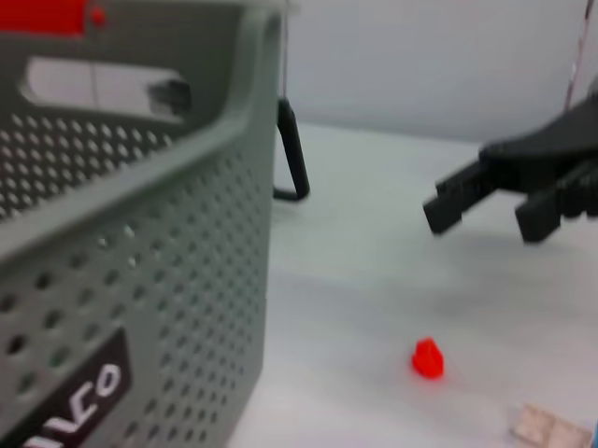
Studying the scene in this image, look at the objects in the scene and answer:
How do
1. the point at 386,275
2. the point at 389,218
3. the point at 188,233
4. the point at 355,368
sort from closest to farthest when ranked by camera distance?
1. the point at 188,233
2. the point at 355,368
3. the point at 386,275
4. the point at 389,218

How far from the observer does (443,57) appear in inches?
31.43

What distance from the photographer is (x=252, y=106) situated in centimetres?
20.0

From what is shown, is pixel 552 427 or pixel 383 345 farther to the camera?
pixel 383 345

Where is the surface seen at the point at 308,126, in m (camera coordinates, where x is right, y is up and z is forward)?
(0.023, 0.148, 0.826)

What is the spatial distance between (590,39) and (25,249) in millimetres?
800

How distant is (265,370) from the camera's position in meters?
0.32

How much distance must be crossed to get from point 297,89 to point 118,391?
2.514 feet

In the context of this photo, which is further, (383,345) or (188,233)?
(383,345)

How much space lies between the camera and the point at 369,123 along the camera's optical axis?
0.86m

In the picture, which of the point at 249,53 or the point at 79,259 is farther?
the point at 249,53

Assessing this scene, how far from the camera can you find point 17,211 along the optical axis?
0.36 metres

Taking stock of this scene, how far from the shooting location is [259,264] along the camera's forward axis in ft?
0.86

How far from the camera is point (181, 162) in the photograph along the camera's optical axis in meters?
0.16

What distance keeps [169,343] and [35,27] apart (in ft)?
0.74

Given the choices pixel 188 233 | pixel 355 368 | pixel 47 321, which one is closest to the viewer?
pixel 47 321

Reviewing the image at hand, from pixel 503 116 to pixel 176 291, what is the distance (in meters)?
0.73

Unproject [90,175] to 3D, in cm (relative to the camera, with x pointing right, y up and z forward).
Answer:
(-12.0, 3.1, 34.0)

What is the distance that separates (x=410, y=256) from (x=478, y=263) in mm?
52

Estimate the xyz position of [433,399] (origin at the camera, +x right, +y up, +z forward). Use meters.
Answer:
(0.074, -0.090, 0.302)

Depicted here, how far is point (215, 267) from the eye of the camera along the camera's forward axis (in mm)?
210

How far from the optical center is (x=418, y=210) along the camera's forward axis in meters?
0.54

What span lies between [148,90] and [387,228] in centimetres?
23.4
